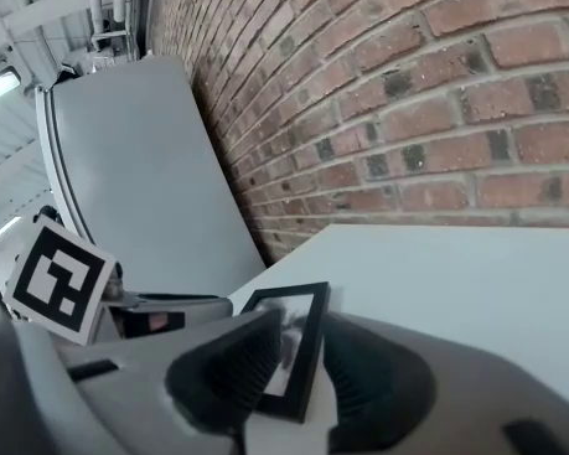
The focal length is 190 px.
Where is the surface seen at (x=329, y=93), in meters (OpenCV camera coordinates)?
(0.075, -0.239, 0.283)

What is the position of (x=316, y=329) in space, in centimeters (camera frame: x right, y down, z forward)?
(3.0, 9.9, 16.7)

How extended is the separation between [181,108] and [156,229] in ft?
1.38

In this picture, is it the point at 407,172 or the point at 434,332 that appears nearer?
the point at 434,332

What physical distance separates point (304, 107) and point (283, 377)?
424 millimetres

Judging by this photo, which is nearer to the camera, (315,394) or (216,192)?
(315,394)

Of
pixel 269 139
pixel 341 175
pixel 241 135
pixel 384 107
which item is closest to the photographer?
pixel 384 107

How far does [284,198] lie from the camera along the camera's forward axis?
0.55 metres

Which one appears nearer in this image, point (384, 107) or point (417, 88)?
point (417, 88)

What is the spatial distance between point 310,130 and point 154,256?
0.57 m

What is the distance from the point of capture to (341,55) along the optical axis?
22.7 cm

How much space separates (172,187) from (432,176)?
2.205 feet

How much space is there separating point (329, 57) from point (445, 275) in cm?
36.9

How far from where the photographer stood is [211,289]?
638mm

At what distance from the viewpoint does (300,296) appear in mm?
220

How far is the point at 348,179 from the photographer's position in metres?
0.34

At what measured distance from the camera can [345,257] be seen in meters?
0.28

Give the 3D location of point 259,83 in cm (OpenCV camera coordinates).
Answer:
(-6.8, -35.4, 39.4)

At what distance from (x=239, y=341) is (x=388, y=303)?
0.16m

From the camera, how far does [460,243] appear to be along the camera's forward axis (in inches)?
7.30

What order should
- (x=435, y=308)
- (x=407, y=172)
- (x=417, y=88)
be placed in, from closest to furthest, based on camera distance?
(x=435, y=308) < (x=417, y=88) < (x=407, y=172)

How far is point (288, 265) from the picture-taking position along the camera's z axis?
330 mm

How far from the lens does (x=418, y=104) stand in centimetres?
18.9
